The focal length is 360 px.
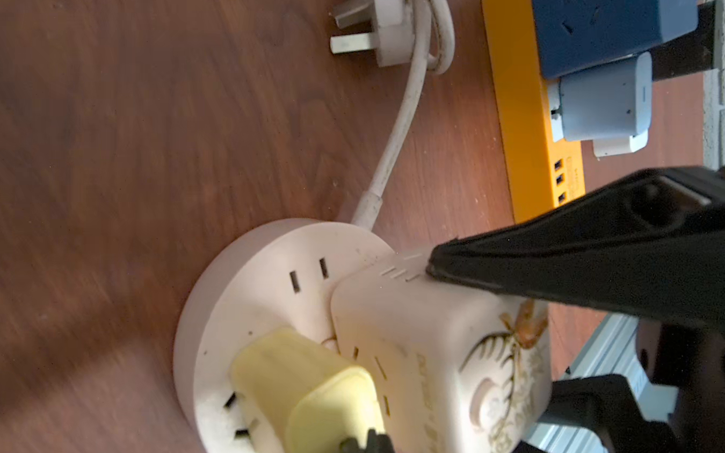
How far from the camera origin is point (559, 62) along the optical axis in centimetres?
20.5

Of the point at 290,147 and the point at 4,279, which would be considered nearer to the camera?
the point at 4,279

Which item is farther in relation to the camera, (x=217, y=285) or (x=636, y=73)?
(x=636, y=73)

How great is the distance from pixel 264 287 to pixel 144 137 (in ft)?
0.20

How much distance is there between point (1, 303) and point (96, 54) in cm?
7.5

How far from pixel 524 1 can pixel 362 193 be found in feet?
0.47

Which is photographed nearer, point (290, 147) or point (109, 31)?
point (109, 31)

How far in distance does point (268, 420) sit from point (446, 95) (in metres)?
0.18

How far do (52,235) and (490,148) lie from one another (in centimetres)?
22.5

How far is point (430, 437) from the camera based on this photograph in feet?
0.36

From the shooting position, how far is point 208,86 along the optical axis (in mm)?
135

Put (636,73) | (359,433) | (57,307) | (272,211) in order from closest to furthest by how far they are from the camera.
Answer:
(359,433) < (57,307) < (272,211) < (636,73)

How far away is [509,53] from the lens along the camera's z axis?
22.4 cm

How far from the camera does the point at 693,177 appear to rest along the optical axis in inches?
4.40

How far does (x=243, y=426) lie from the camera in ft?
0.39

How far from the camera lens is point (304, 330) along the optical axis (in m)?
0.13

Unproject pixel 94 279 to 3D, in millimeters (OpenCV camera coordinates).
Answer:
(-87, 16, 118)

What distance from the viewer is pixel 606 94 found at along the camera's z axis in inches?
8.28

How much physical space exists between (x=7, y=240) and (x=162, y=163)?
46 millimetres

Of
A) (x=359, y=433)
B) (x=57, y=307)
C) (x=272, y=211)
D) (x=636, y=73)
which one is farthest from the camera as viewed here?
(x=636, y=73)

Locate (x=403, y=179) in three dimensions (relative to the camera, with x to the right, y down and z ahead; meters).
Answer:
(0.022, -0.023, 0.194)

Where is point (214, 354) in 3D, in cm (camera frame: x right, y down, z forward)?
(-4.7, 3.9, 11.5)

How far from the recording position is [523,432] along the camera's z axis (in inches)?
4.74
